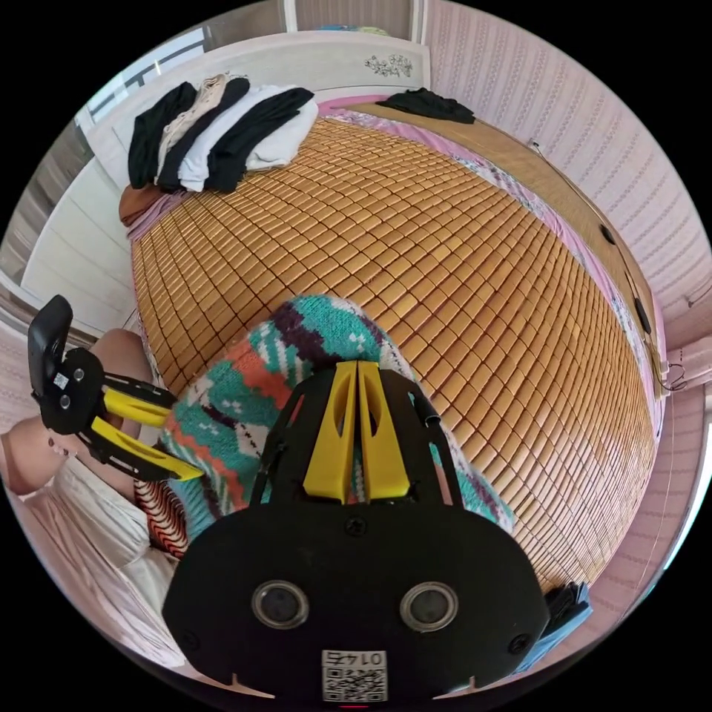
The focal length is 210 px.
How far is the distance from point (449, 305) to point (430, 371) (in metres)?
0.102

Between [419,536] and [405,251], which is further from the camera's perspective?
[405,251]

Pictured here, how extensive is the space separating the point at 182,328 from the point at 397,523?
1.222 ft

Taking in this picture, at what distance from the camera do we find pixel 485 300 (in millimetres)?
277

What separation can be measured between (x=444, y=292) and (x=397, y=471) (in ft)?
0.919

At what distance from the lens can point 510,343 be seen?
0.857ft

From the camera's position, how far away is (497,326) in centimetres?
26.7

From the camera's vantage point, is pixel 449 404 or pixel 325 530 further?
pixel 449 404

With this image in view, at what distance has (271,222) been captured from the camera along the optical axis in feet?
0.987

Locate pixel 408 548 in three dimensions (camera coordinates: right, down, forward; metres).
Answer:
(0.013, 0.045, 0.038)

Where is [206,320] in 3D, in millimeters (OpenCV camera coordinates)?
(-225, -65, 261)

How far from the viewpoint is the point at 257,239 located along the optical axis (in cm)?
29.2

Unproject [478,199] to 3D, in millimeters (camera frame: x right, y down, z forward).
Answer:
(278, -373, 337)

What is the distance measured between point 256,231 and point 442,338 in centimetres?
35.1

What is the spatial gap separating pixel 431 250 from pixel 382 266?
95mm

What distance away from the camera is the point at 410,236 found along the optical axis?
0.979 ft

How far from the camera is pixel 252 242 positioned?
0.290m

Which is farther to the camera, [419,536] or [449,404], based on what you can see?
[449,404]

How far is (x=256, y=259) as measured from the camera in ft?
0.927

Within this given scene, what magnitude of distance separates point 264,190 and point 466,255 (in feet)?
1.394

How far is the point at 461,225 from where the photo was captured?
0.311 meters
